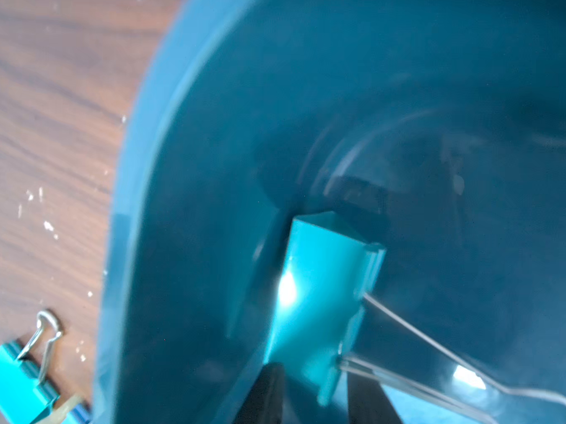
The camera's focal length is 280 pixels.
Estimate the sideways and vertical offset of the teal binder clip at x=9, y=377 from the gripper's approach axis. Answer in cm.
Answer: left by 19.8 centimetres, down by 8.5 centimetres
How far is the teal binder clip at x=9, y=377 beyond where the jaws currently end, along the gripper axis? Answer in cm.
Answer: 6.1 centimetres
